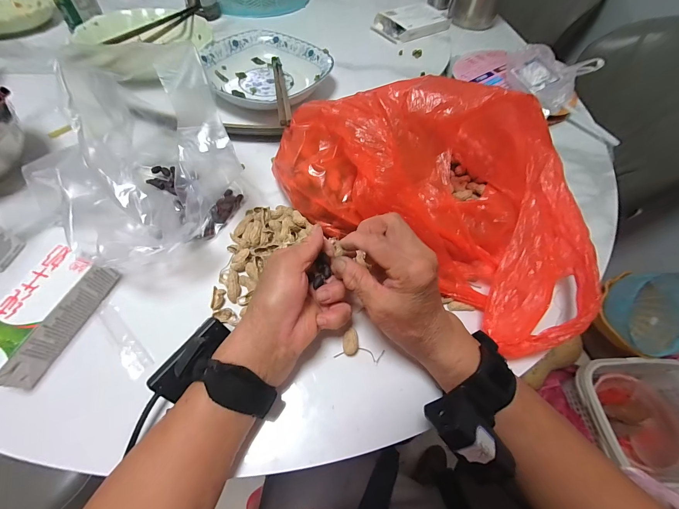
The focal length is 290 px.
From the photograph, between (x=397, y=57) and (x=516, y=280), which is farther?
(x=397, y=57)

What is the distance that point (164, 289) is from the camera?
310 mm

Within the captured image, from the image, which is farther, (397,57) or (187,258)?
(397,57)

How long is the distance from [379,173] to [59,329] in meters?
0.32

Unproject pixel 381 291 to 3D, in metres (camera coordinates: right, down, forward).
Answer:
(0.033, 0.029, 0.225)

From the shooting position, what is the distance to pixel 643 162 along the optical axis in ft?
3.18

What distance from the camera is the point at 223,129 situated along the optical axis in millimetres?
273

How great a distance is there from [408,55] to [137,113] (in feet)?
1.55

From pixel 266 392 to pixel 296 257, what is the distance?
10.8 cm

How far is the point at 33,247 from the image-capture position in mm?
329

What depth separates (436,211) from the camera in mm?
307

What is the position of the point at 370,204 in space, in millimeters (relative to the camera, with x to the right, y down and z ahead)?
(30, -47, 273)

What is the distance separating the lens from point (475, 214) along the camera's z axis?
31.2 cm

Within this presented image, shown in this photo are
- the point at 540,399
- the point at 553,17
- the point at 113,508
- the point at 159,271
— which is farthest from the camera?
the point at 553,17

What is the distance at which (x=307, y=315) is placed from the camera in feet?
0.81

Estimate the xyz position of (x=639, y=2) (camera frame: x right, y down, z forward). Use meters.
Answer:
(1.065, -0.896, 1.030)

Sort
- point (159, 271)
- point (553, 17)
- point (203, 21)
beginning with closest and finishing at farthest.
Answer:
point (159, 271)
point (203, 21)
point (553, 17)

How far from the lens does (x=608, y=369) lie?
3.271 feet

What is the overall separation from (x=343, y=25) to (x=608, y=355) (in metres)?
1.37

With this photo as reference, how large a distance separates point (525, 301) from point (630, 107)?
111.9 centimetres

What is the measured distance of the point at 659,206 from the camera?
107.0cm

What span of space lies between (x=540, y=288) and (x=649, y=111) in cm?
105.7
